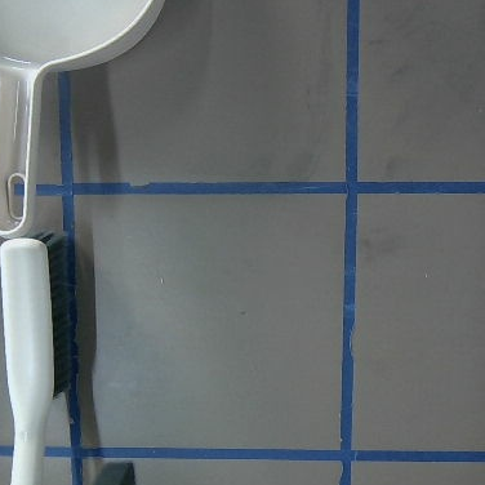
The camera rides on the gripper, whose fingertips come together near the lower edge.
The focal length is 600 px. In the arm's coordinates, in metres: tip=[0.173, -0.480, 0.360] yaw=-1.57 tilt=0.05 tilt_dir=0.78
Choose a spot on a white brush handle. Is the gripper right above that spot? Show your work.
White brush handle: pixel (23, 257)
Spot straight below the gripper: (301, 300)
Error right in the picture ~ -0.217 m
Error up in the picture ~ 0.044 m
Picture right, in the arm's axes = (cos(yaw), sin(yaw)) = (cos(-1.57), sin(-1.57)) = (0.001, -1.000)
Picture up, in the arm's axes = (-sin(yaw), cos(yaw)) = (1.000, 0.001)
Move = error right * picture right + error up * picture up = -0.217 * (0.001, -1.000) + 0.044 * (1.000, 0.001) = (0.044, 0.217) m
Target = tip + move = (0.173, -0.480) + (0.044, 0.217) = (0.217, -0.263) m
Distance to move = sqrt(0.044**2 + 0.217**2) = 0.221 m
Lined up (within 0.02 m)? 0.221 >= 0.02, so no
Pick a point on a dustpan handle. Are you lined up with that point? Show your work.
Dustpan handle: pixel (12, 205)
Spot straight below the gripper: (301, 300)
Error right in the picture ~ -0.232 m
Error up in the picture ~ 0.085 m
Picture right, in the arm's axes = (cos(yaw), sin(yaw)) = (cos(-1.57), sin(-1.57)) = (0.001, -1.000)
Picture up, in the arm's axes = (-sin(yaw), cos(yaw)) = (1.000, 0.001)
Move = error right * picture right + error up * picture up = -0.232 * (0.001, -1.000) + 0.085 * (1.000, 0.001) = (0.085, 0.232) m
Target = tip + move = (0.173, -0.480) + (0.085, 0.232) = (0.258, -0.248) m
Distance to move = sqrt(0.085**2 + 0.232**2) = 0.247 m
Lined up (within 0.02 m)? 0.247 >= 0.02, so no
